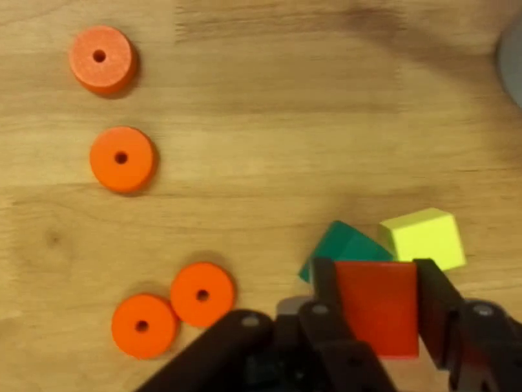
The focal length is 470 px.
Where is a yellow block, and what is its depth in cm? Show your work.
Location: (417, 235)
Endpoints: (390, 252), (458, 233)
Span in pixels = sqrt((458 - 390)^2 + (252 - 233)^2) = 71 px
True span ≈ 3.7 cm
Depth = focal length * true span / span in pixels = 470 * 3.7 / 71 = 24.5 cm
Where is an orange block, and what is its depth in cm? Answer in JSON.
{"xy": [377, 283], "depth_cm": 16.0}
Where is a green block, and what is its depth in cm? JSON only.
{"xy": [345, 244], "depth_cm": 24.1}
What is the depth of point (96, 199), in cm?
27.6
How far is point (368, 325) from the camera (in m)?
0.158
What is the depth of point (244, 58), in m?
0.278
